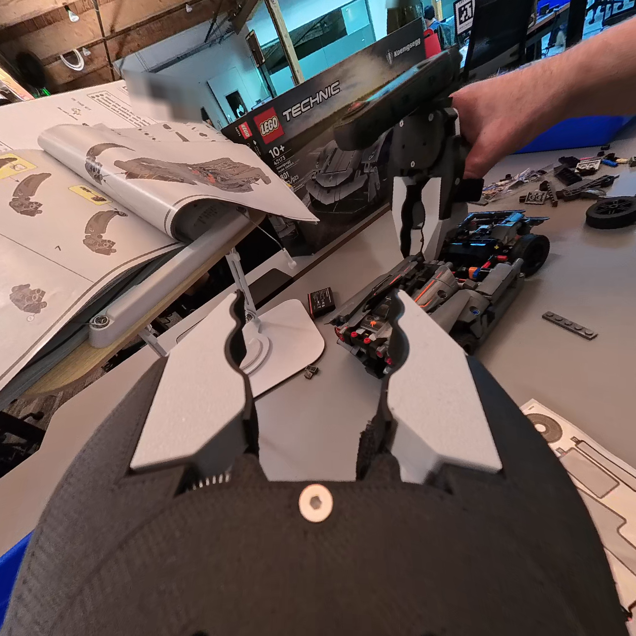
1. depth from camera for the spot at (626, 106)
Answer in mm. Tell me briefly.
From the viewpoint of this photo, the spot at (626, 106) is 236 millimetres away.
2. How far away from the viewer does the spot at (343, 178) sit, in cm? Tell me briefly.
Measured from the camera, the spot at (343, 178) is 53.2 centimetres away.
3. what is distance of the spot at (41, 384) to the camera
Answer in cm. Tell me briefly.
Seen from the camera, the spot at (41, 384) lies at a depth of 20.0 centimetres.
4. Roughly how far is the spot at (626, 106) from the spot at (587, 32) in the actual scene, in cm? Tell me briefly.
The Euclidean distance from the spot at (626, 106) to the spot at (587, 32) measures 569.2 centimetres.
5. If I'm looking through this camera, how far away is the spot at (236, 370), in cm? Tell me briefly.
The spot at (236, 370) sits 8.6 centimetres from the camera.
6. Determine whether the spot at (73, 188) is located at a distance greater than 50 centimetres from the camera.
nope
